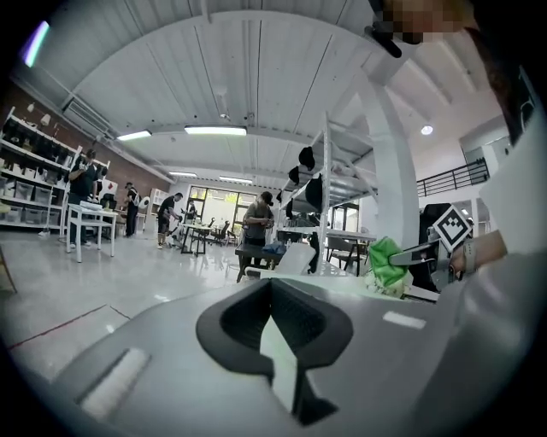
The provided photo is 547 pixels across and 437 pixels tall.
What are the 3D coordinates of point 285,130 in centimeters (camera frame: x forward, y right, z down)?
(225.8, 31.3, -171.3)

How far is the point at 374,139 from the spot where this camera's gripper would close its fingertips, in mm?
1343

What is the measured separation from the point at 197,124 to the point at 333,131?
271.3cm

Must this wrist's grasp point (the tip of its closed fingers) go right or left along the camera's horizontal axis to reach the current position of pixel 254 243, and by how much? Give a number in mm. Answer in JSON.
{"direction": "left", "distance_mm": 286}

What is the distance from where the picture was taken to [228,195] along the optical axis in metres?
4.664

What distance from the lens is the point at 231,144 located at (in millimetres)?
2920

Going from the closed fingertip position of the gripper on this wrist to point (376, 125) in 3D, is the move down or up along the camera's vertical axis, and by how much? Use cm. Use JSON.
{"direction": "up", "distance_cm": 83.8}

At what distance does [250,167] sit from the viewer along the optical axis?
4092mm

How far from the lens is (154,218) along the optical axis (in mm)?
4036

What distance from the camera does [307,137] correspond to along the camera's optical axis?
7.715 feet

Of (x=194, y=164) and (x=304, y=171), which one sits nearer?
(x=304, y=171)

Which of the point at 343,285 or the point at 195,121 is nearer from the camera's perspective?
the point at 343,285

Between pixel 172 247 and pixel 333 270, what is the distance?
3.846m

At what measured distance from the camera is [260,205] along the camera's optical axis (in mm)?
2230

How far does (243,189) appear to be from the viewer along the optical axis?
15.450 feet

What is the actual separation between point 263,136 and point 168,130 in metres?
2.147

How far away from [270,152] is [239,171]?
1.401 metres

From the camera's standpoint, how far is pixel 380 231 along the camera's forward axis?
739mm

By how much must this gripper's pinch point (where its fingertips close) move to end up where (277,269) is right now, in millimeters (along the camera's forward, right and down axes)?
(1010, 58, 428)

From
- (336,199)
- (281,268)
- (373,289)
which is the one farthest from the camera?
(336,199)

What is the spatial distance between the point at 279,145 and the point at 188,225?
292.8 centimetres

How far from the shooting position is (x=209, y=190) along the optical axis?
15.024ft

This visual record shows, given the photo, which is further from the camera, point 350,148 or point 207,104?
point 207,104

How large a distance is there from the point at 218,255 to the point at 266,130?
332.8 cm

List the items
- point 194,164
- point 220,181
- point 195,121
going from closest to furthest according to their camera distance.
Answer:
point 195,121, point 194,164, point 220,181

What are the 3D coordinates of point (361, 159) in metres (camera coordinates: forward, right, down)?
(1.183, 1.019, -0.639)

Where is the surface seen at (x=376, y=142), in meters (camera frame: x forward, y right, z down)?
(0.806, 0.890, -0.625)
